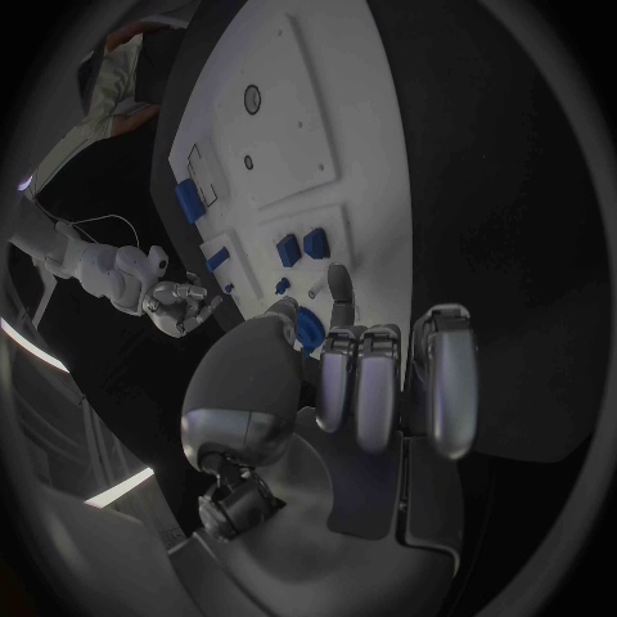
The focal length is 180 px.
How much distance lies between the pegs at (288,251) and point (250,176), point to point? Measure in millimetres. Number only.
77
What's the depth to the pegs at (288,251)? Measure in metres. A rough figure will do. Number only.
0.16
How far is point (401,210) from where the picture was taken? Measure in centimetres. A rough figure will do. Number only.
11
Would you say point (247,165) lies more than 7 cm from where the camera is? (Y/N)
Y.
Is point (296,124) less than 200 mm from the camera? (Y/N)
Y.
